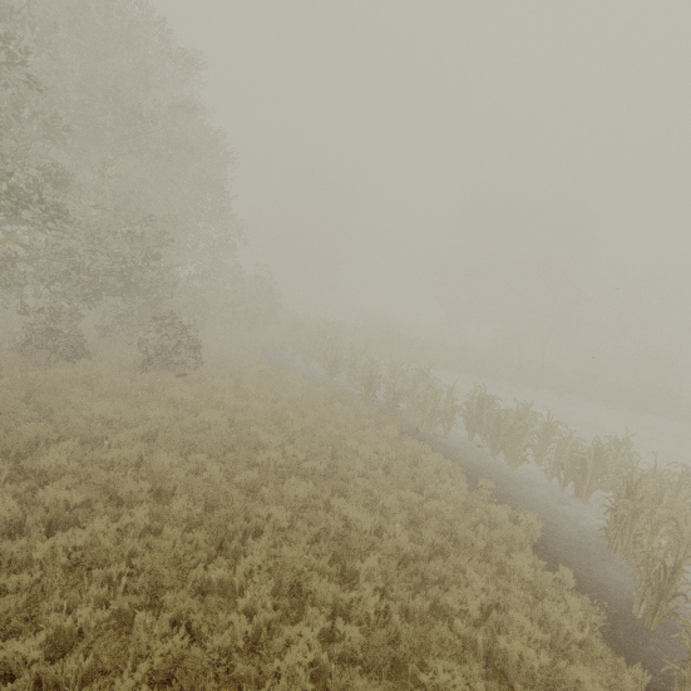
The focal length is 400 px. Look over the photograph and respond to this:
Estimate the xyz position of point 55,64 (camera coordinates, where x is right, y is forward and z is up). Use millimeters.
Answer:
(-10065, 13996, 9756)

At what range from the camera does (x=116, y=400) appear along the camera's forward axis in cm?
1031

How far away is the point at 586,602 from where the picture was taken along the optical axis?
637 cm

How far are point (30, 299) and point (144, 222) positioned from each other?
15.4m

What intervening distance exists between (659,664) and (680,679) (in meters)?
0.26

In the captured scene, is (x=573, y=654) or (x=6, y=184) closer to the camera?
(x=573, y=654)

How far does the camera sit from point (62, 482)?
718cm

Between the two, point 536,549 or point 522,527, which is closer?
point 522,527

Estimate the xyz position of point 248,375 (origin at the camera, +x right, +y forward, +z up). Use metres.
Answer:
(-3.66, 15.17, -1.14)

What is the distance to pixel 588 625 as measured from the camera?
646 cm

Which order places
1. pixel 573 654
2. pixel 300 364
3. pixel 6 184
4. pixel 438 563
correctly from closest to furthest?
pixel 573 654 < pixel 438 563 < pixel 6 184 < pixel 300 364

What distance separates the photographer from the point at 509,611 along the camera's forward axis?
231 inches

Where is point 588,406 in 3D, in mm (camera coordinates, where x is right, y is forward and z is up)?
(14893, 24542, -3764)

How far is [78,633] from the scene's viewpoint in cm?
488

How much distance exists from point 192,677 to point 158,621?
2.75ft

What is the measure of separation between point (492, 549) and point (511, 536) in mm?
871

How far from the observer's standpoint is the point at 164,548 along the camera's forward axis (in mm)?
6169

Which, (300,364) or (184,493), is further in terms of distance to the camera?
(300,364)

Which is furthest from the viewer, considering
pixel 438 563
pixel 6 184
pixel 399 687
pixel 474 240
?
pixel 474 240
